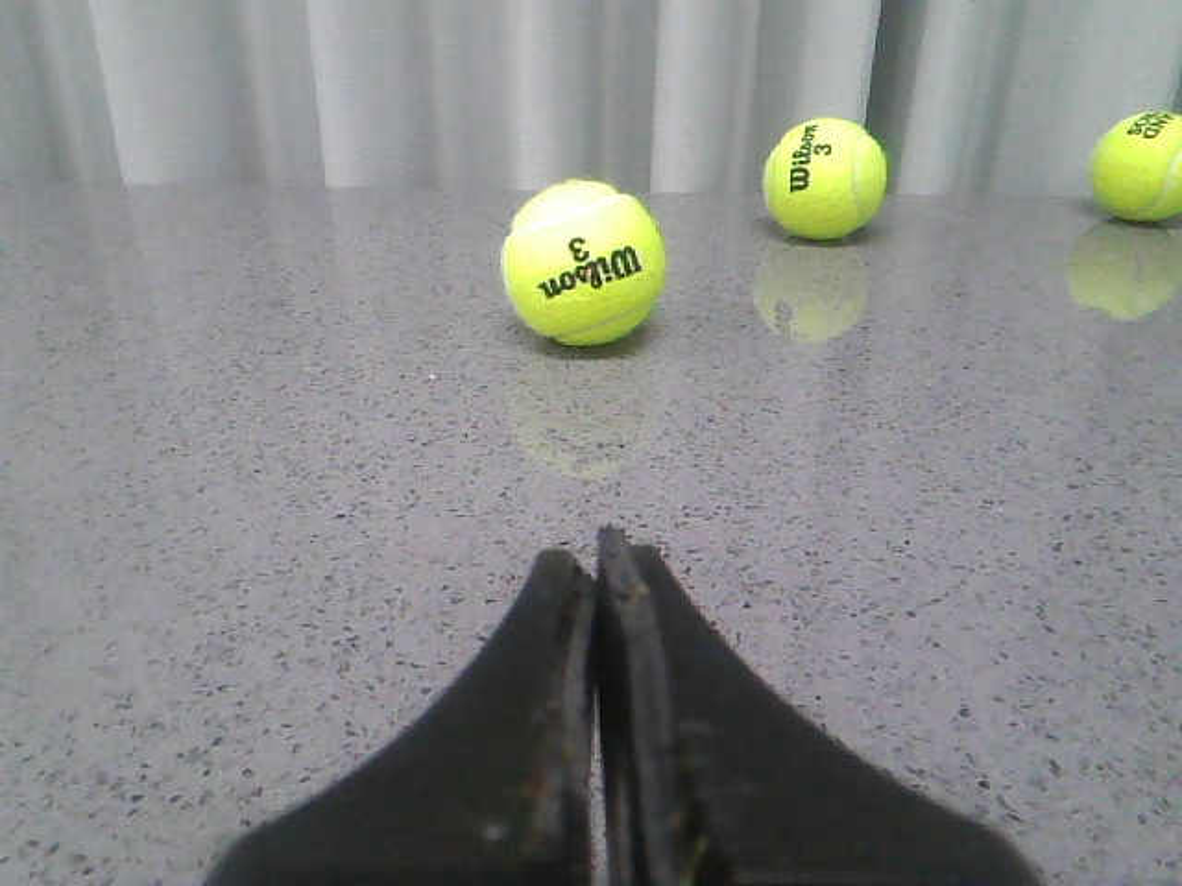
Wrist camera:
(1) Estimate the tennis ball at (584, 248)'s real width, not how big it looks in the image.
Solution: 6.5 cm
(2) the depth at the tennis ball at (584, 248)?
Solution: 35.1 cm
